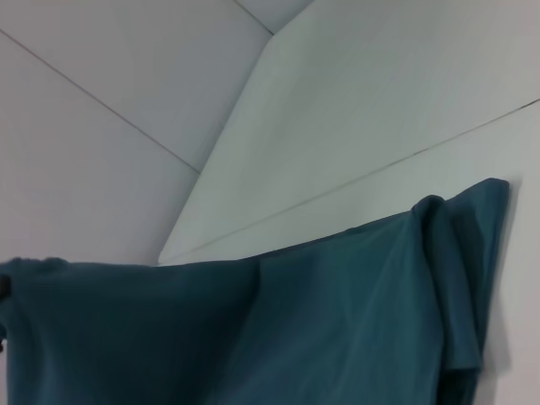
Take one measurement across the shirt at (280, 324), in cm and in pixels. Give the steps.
Real size ≈ 34.7 cm
Edge pixels: (8, 371), (491, 289)
Size in pixels = √((491 - 8)² + (371 - 289)²) = 490 px
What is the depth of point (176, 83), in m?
1.136
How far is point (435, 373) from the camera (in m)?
0.345
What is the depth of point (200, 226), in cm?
91.1
